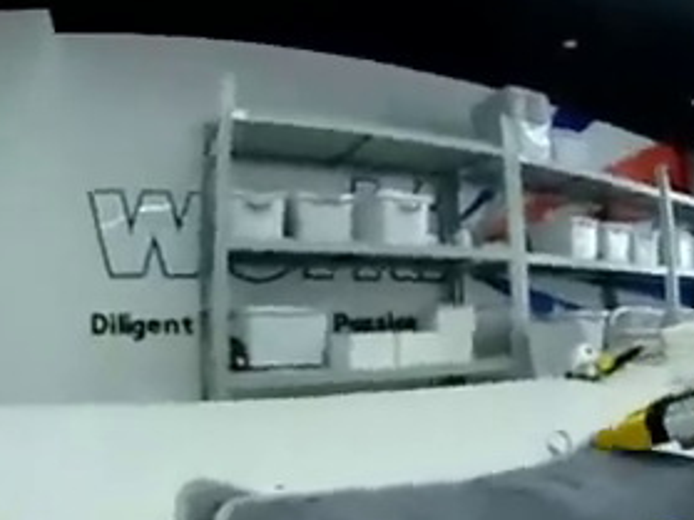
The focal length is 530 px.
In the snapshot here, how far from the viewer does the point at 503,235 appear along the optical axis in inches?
130.37

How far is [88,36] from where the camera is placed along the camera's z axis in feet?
8.33

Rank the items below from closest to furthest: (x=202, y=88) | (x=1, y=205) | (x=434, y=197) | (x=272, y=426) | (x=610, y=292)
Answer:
1. (x=272, y=426)
2. (x=1, y=205)
3. (x=202, y=88)
4. (x=434, y=197)
5. (x=610, y=292)

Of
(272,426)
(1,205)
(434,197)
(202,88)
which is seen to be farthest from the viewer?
(434,197)

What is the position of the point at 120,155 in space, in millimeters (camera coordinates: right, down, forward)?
(-1184, -568, 2569)

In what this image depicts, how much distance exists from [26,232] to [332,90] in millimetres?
1927

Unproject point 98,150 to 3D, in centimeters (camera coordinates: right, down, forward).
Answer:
(-129.6, -59.6, 251.8)

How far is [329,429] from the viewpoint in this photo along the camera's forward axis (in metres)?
0.71

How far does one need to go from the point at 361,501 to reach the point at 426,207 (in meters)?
2.30

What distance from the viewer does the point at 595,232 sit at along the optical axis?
303.2cm

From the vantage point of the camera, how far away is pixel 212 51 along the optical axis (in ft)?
9.41

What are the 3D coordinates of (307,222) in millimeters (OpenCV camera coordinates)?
(-181, -171, 2410)

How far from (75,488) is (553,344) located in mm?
2471

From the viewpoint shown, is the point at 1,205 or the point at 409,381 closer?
the point at 1,205

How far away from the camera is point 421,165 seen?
303.0 cm

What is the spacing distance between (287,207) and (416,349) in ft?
3.01

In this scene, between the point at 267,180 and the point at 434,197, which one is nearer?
the point at 267,180

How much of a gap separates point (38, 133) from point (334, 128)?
1536 mm

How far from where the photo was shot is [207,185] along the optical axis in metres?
2.72

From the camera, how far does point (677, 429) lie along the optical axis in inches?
13.03

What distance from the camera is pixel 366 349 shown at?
92.85 inches

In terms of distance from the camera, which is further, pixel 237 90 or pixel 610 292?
pixel 610 292

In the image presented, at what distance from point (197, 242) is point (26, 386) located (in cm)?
116.3
